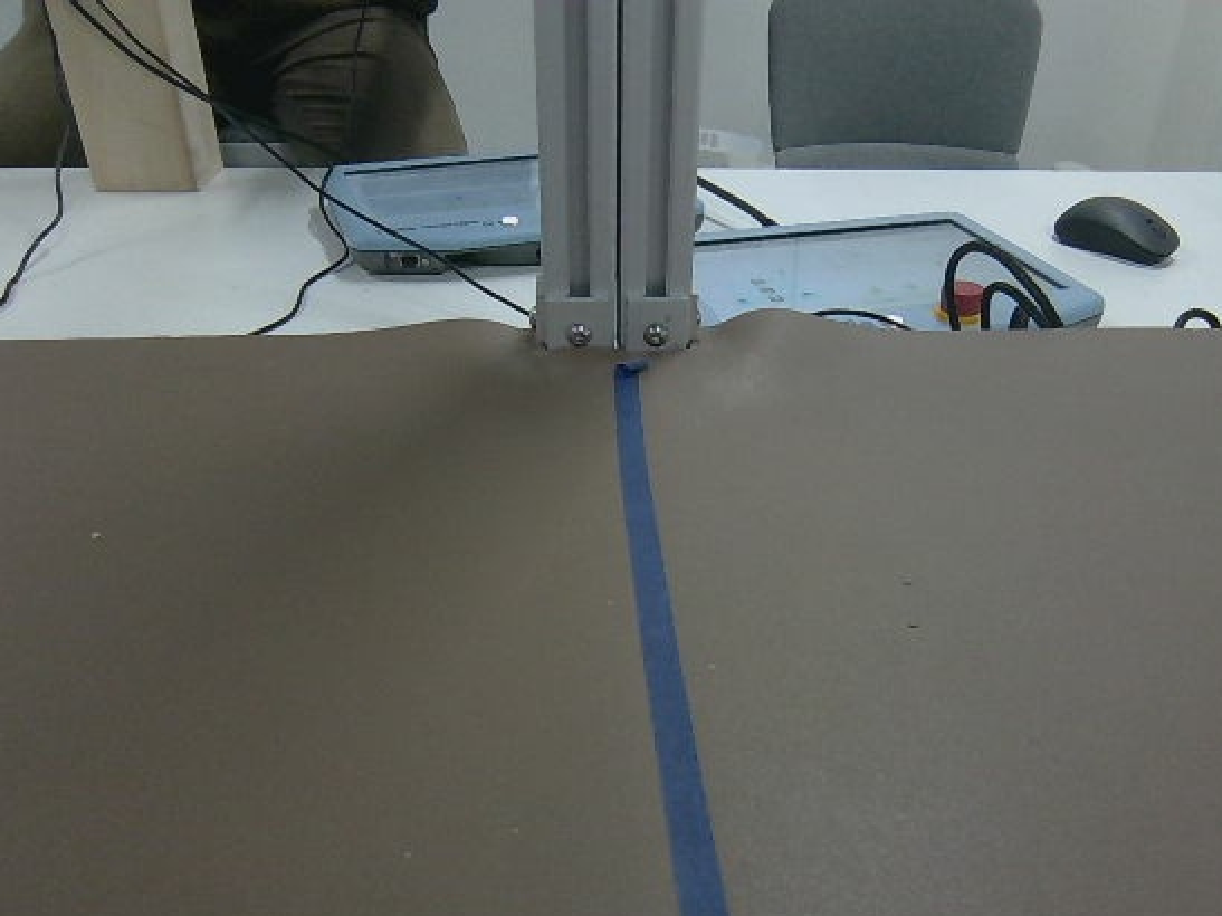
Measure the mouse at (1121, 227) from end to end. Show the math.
Real size ≈ 9.0 cm
Endpoints: (1065, 213), (1177, 242)
Apparent size = √((1177 − 1065)² + (242 − 213)²) = 116 px
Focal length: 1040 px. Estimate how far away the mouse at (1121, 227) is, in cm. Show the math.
Depth = focal length × real size ÷ apparent size = 1040 × 9.0 ÷ 116 = 80.7 cm
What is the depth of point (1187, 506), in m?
0.352
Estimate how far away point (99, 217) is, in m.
0.814
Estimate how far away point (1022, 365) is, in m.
0.439
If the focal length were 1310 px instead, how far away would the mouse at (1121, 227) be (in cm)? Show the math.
Depth = focal length × real size ÷ apparent size = 1310 × 9.0 ÷ 116 = 101.6 cm
